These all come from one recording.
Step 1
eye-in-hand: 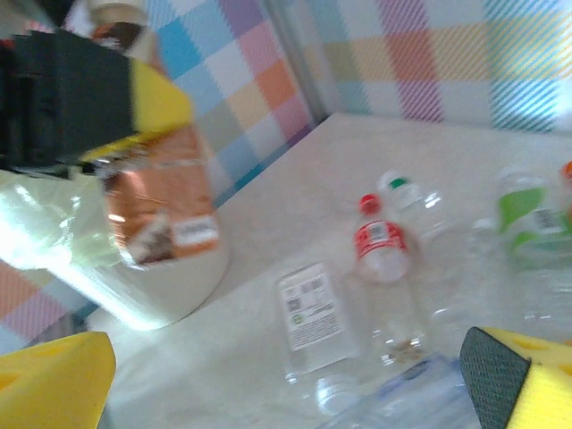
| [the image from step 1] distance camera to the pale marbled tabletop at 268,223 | 64 cm |
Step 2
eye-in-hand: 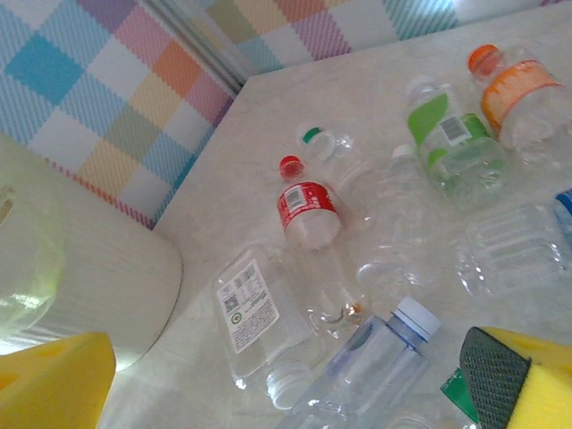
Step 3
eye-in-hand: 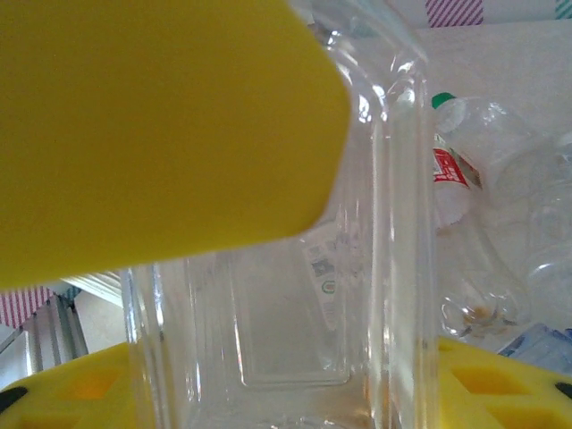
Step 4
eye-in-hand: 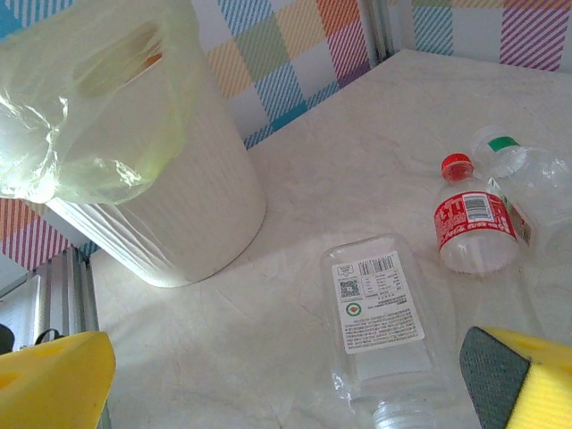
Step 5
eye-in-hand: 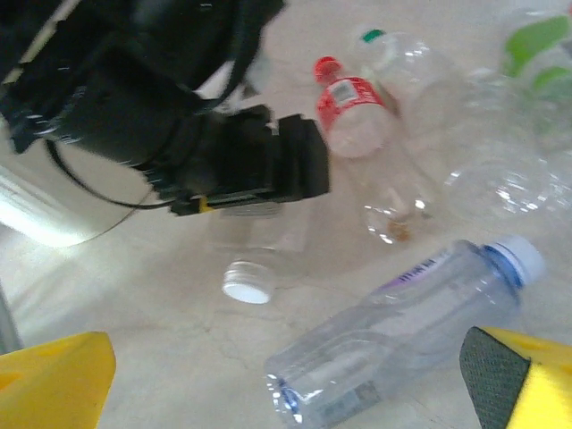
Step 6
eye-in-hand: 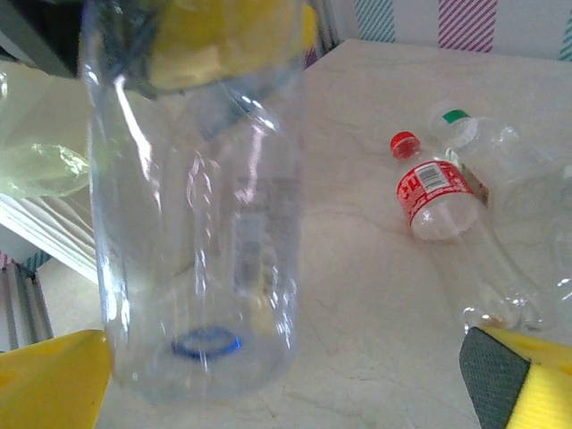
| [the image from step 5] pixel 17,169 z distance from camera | 32 cm |
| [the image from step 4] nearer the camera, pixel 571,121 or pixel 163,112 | pixel 163,112 |
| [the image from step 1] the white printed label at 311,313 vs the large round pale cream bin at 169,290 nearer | the white printed label |
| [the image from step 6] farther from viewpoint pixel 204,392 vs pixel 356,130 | pixel 356,130 |
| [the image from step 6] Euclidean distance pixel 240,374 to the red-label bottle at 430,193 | 23 cm |
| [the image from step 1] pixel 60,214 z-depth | 36 cm |
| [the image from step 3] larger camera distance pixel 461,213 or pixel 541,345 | pixel 461,213 |
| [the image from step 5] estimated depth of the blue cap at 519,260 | 21 cm |
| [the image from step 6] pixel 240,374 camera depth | 31 cm |
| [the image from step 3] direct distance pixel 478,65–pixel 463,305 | 34 cm |
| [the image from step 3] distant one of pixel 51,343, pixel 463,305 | pixel 51,343 |
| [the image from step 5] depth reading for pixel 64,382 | 7 cm |
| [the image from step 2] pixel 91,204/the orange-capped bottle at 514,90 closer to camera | the orange-capped bottle at 514,90 |
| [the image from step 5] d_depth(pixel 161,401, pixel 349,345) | 6 cm |
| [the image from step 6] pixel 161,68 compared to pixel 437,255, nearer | pixel 161,68 |
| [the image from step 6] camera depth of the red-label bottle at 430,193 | 30 cm |
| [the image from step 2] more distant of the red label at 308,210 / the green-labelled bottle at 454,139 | the red label |
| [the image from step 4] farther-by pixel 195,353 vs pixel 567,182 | 6 cm |
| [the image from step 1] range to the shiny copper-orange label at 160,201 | 19 cm |
